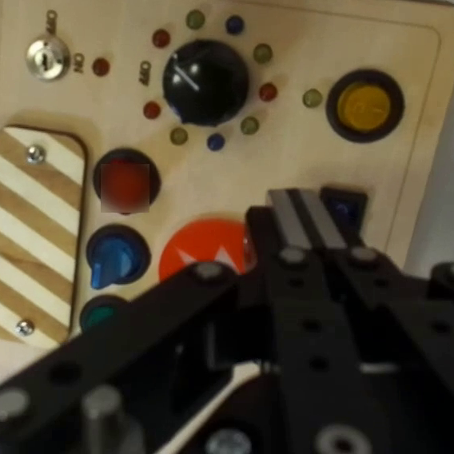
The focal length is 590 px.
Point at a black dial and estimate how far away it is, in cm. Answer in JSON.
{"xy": [205, 83], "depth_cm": 17.4}
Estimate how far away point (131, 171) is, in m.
0.193
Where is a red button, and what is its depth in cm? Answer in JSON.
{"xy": [125, 182], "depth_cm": 19.4}
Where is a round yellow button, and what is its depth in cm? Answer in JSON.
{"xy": [364, 106], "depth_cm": 17.8}
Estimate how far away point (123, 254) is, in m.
0.199
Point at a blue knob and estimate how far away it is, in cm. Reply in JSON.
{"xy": [117, 256], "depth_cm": 20.0}
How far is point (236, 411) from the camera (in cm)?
8.8
